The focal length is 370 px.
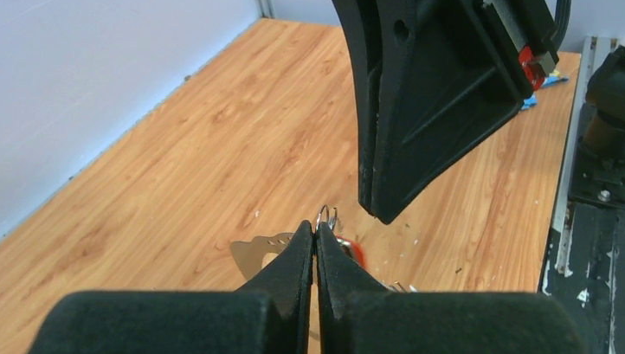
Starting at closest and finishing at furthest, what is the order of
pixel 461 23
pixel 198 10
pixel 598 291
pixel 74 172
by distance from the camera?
pixel 461 23 < pixel 598 291 < pixel 74 172 < pixel 198 10

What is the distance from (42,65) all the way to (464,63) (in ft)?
2.17

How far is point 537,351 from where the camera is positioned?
0.101ft

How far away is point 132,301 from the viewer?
1.35 inches

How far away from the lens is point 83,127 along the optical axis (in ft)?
2.18

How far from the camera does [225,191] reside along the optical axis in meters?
0.57

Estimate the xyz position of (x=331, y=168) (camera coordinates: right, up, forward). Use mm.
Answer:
(28, 13, 564)

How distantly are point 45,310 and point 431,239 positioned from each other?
0.50 metres

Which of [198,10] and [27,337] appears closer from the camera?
[27,337]

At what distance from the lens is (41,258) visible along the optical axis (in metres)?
0.54

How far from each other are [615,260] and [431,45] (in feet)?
1.34

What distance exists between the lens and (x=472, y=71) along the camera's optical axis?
153 mm

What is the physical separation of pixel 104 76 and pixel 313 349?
742 mm

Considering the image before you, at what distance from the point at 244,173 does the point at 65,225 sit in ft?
0.94

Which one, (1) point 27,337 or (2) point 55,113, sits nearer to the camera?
(1) point 27,337

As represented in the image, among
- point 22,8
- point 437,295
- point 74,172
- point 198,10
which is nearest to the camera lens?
point 437,295

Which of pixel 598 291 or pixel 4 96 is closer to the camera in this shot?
pixel 598 291

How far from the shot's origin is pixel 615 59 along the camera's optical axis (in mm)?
403

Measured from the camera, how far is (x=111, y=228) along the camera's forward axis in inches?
21.81

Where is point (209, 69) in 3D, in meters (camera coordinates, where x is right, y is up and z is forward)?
(-0.227, 0.235, 0.822)

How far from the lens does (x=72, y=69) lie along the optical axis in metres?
0.62

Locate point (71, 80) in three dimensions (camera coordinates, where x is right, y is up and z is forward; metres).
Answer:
(-0.405, 0.161, 0.627)

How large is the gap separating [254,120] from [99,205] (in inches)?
11.26
